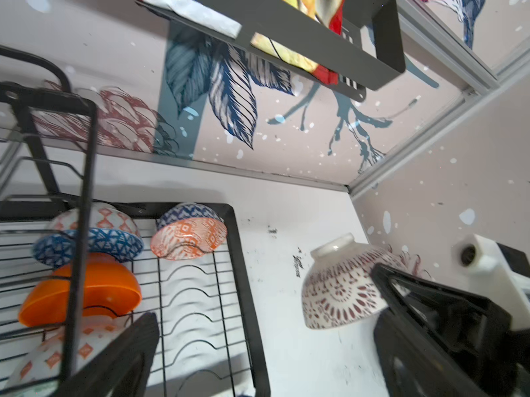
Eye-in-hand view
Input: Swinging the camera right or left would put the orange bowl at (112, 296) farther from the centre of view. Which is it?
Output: right
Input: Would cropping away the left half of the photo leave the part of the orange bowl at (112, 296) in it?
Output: no
